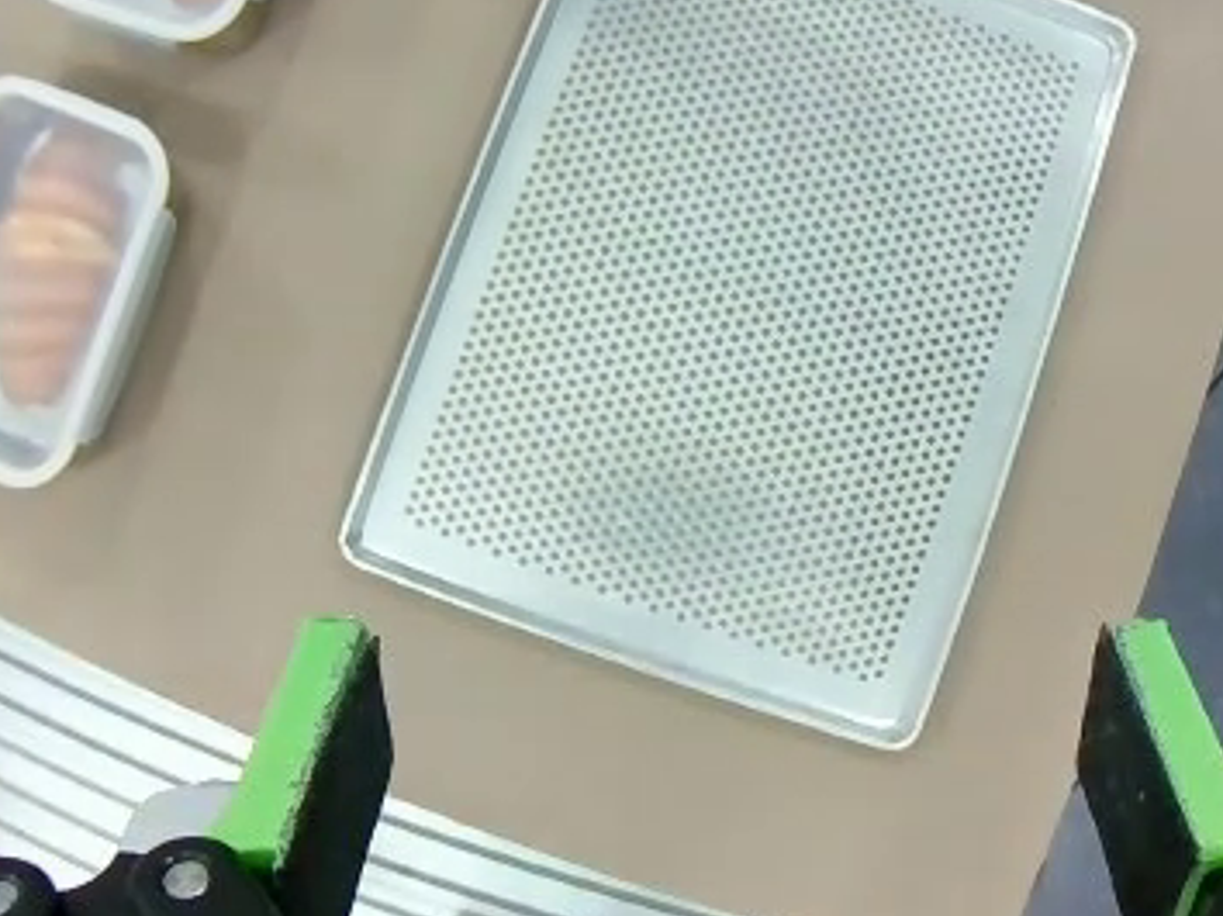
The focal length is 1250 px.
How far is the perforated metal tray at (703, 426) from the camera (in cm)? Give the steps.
Real size ≈ 30.7 cm
Edges: (468, 194), (1028, 394)
Size in the image = √((1028 - 468)² + (394 - 194)²) = 595 px
Distance from the camera = focal length · real size / size in the image = 1250 · 30.7 / 595 = 64.5 cm
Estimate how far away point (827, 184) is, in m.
0.644
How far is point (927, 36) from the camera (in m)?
0.657
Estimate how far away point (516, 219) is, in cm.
63.1
